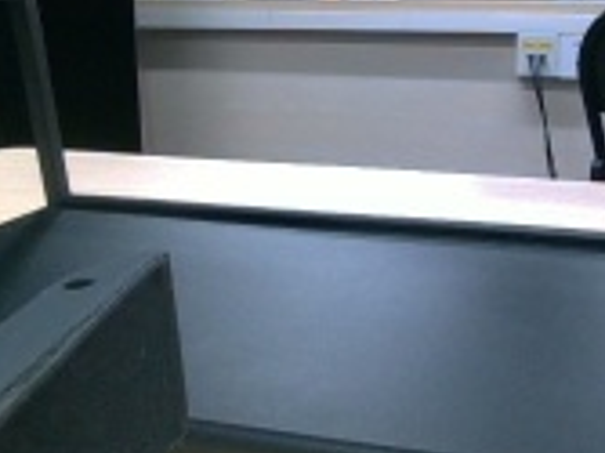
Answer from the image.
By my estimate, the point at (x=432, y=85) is 1.6 m from the camera.
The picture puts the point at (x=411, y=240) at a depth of 0.4 m.
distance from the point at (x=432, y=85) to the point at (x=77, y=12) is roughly 0.7 m
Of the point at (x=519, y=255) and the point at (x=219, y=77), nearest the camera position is the point at (x=519, y=255).
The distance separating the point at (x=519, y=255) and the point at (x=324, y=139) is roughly 1.4 m.
